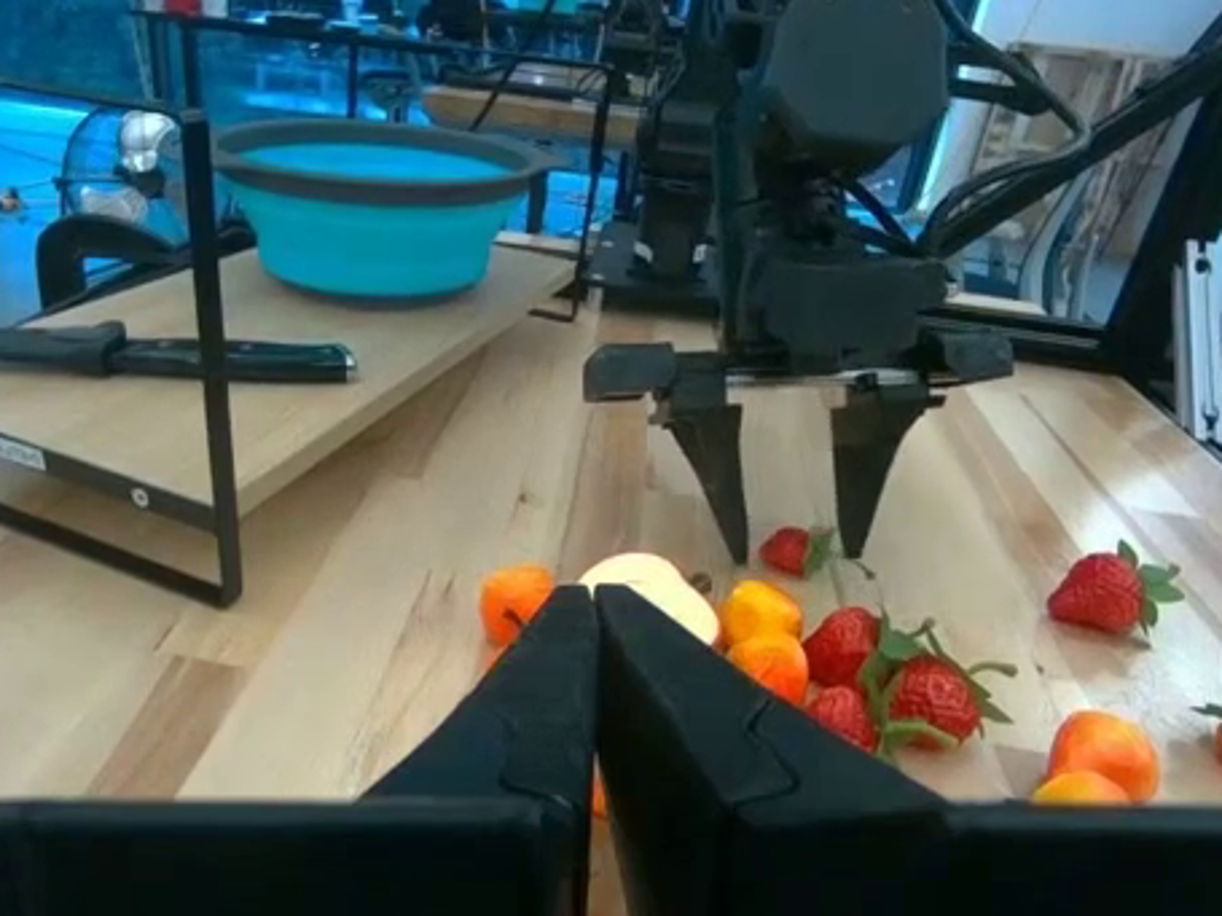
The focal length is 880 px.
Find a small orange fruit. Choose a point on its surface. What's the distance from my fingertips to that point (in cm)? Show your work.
Where the fingertips would meet: at (605, 624), depth ≈ 11.0 cm
Small orange fruit: at (522, 584), depth ≈ 33.0 cm
Forward = object depth - fingertip depth = 33.0 - 11.0 = 22.0 cm
Right of the fingertips ≈ -1.1 cm
Down from the fingertips ≈ 2.3 cm
Distance = sqrt(forward^2 + right^2 + down^2) = sqrt(22.0^2 + (-1.1)^2 + 2.3^2) = 22.1 cm
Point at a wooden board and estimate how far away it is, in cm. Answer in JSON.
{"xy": [122, 423], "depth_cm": 37.1}
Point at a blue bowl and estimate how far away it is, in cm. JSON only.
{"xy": [377, 202], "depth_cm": 46.0}
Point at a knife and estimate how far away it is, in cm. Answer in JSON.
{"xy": [92, 353], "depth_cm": 40.3}
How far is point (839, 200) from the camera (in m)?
0.35
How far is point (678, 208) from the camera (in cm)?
67.9
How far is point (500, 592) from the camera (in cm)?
32.8
